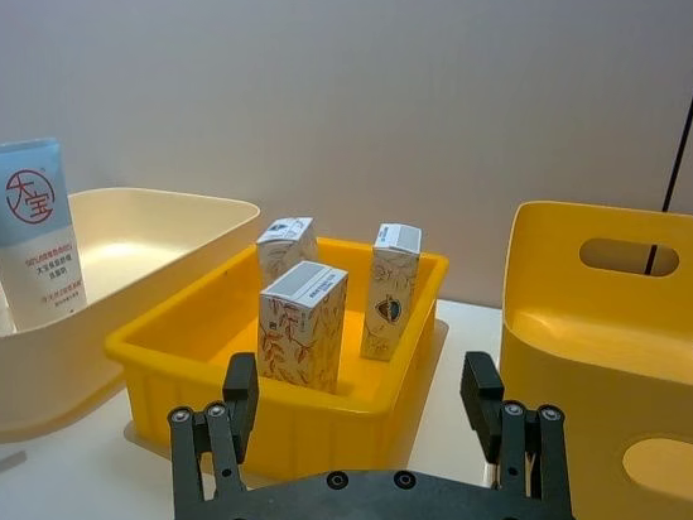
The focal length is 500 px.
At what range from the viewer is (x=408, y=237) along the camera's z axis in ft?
1.295

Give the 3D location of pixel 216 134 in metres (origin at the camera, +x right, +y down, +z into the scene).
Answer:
(-0.148, -0.143, 0.560)

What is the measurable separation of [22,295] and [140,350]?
159 millimetres

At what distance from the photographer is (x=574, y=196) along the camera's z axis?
46.1 centimetres

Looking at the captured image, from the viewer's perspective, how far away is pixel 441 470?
0.310 meters

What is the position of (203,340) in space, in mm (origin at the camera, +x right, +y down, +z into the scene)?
(-112, 63, 386)

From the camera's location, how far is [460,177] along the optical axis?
0.489 metres

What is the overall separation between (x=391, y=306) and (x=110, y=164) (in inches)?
17.56

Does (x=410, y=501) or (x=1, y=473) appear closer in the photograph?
(x=410, y=501)

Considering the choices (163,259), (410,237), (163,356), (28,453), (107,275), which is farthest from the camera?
(163,259)

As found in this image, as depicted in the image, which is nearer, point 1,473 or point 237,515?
point 237,515

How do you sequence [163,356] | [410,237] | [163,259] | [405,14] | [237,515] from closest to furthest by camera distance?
[237,515] → [163,356] → [410,237] → [405,14] → [163,259]

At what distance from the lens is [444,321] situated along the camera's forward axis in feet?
1.614

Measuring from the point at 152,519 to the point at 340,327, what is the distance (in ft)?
0.517

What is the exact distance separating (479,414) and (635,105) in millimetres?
378

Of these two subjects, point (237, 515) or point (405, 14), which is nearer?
point (237, 515)

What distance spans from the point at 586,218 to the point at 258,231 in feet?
1.060

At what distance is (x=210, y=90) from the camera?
54.5 centimetres

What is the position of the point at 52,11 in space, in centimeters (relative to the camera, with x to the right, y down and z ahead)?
(-34.8, -29.4, 57.5)

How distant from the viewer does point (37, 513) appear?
0.262 meters

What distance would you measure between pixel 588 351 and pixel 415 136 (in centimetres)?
25.5

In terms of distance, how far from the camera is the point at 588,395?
209mm

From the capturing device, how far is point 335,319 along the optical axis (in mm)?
322
